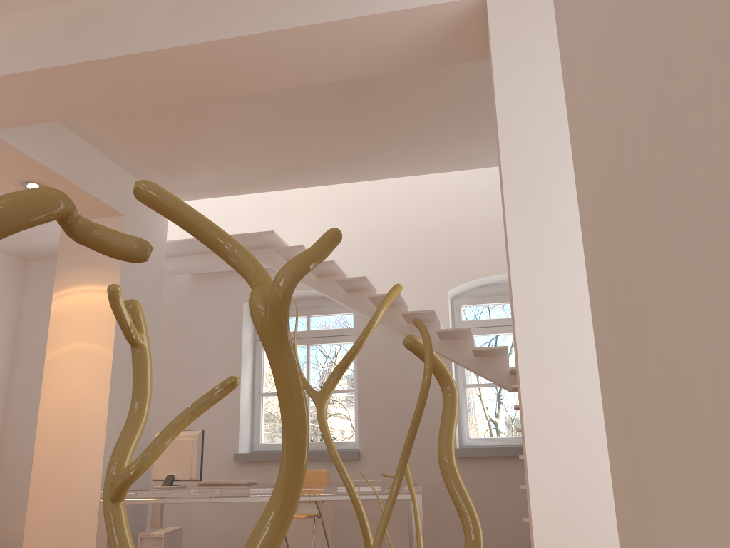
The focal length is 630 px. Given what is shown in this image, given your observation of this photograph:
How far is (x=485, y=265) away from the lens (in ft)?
21.8

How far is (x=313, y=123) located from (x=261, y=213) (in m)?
2.73

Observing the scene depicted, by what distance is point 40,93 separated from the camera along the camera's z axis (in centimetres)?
365

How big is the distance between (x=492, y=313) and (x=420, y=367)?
2426 mm

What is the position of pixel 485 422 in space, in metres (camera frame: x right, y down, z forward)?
(1.57, 1.94, 8.23)

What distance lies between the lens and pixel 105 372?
16.8 feet

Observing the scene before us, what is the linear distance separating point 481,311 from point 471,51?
5.65 meters

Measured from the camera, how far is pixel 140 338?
0.43 meters

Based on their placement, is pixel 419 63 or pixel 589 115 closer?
pixel 589 115

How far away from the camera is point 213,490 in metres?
4.39

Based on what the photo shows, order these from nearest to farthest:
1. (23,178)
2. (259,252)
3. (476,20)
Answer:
1. (476,20)
2. (23,178)
3. (259,252)

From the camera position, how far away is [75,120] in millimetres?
4715

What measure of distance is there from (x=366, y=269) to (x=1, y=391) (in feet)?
14.8

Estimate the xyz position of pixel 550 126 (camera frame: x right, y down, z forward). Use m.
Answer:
(0.79, -0.63, 2.70)

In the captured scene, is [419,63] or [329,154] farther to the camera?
[329,154]

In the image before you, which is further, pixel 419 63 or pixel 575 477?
pixel 419 63

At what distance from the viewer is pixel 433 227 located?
688cm

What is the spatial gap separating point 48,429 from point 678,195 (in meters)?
5.70

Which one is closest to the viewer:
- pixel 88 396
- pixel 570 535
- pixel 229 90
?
pixel 570 535

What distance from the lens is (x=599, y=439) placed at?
2332 mm

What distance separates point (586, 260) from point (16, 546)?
8189mm

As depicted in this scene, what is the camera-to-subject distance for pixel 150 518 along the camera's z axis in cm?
669

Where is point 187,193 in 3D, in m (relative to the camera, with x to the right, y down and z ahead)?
(-1.69, -0.77, 6.04)
